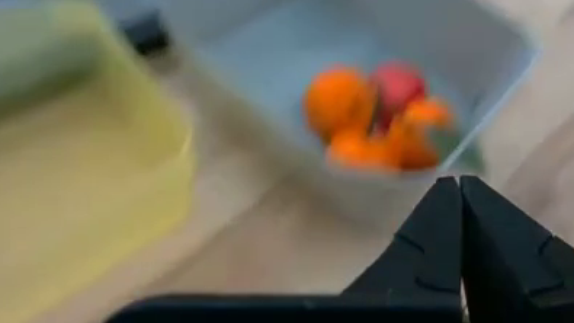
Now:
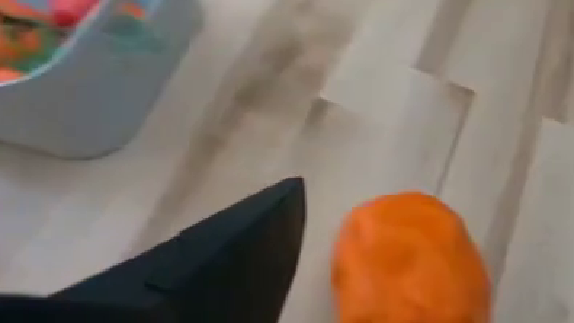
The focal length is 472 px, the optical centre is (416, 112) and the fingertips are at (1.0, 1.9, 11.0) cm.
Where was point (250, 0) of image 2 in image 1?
[517, 137]
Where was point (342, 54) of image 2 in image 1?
out of view
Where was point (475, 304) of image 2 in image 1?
out of view
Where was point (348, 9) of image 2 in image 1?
out of view
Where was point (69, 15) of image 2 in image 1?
[398, 102]
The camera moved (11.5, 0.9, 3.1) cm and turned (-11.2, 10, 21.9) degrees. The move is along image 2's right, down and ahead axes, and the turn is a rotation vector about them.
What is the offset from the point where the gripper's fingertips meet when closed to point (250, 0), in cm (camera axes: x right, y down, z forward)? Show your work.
In image 1: (517, 137)
Lens distortion: small
Without the rotation = (517, 137) rotated by (11.2, -10, -21.9) degrees = (420, 23)
Disparity in x = 420 - 250 = 170 px
Pixels from centre = 420 - 416 = 4 px
Depth = (focal length * move right - pixels from centre * move ahead) / disparity = (472 * 11.5 - 4 * 3.1) / 170 = (5428 - 12.4) / 170 = 5415.6 / 170 = 31.9 cm
Right of the camera = (x - centre x) * depth / focal length = (250 - 416) * 31.9 / 472 = -11.2 cm
Down from the camera = (y - centre y) * depth / focal length = (0 - 112) * 31.9 / 472 = -7.6 cm
From the fingertips = (right, down, depth) - fingertips = (-11.2, -7.6, 31.9) - (1.0, 1.9, 11.0) = (-12.2, -9.5, 20.9) cm
Between the fingers? no
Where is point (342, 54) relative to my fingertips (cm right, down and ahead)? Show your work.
In image 1: out of view, so can't triangulate
Depth: about 29.9 cm
Right of the camera = (x - centre x) * depth / focal length = (342 - 416) * 29.9 / 472 = -4.7 cm
Down from the camera = (y - centre y) * depth / focal length = (54 - 112) * 29.9 / 472 = -3.7 cm
From the fingertips = (right, down, depth) - fingertips = (-4.7, -3.7, 29.9) - (1.0, 1.9, 11.0) = (-5.7, -5.6, 18.9) cm
Between the fingers? no
